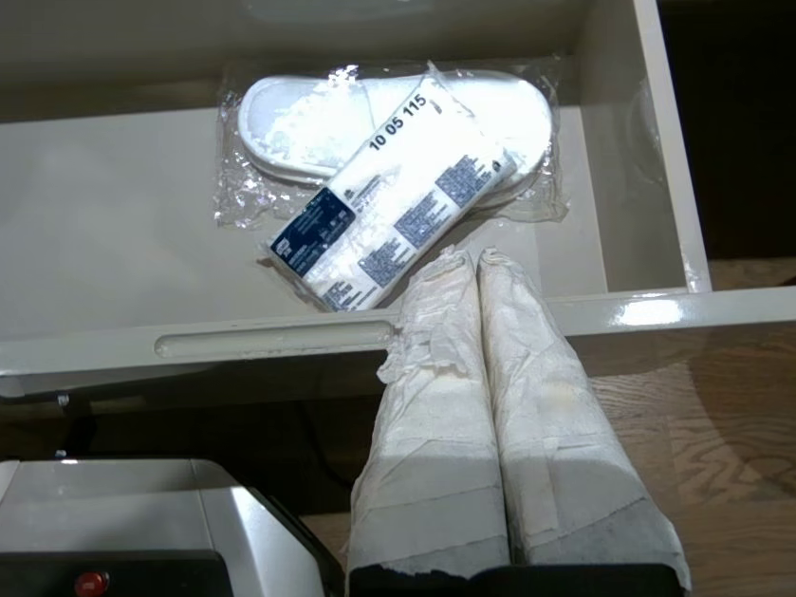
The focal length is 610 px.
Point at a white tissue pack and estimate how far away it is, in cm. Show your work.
Location: (430, 164)
Endpoints: (305, 292), (473, 117)
Span in the image = sqrt((473 - 305)^2 + (292 - 117)^2) = 243 px
Physical span: about 19.6 cm
Depth = focal length * physical span / span in the image = 610 * 19.6 / 243 = 49.2 cm
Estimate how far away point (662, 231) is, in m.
0.409
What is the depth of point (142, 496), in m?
0.626
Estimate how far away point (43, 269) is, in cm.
54.0
